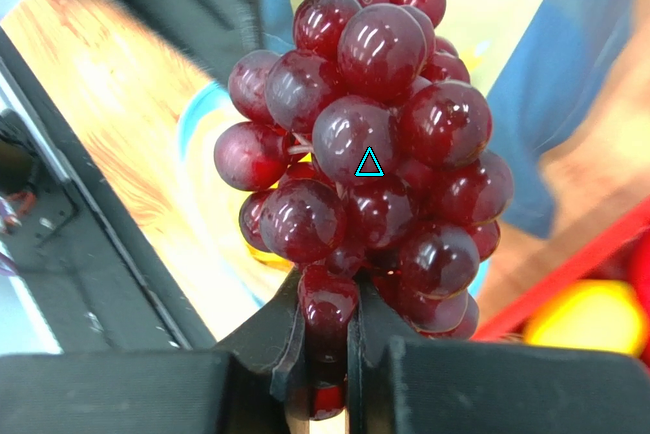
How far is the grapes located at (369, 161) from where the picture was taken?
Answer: About 10cm
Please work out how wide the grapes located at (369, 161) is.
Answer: About 2cm
